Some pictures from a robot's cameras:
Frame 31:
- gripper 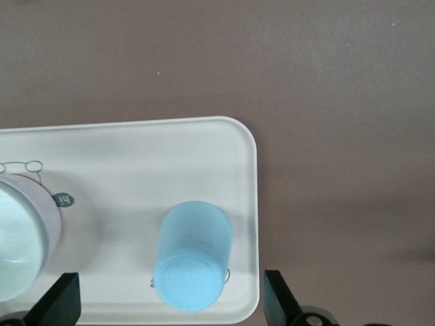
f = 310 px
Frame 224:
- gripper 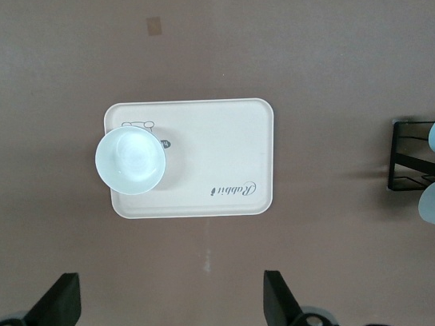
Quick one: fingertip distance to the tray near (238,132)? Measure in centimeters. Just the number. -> 43.0
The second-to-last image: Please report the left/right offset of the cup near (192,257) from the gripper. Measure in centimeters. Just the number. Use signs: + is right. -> 1.0
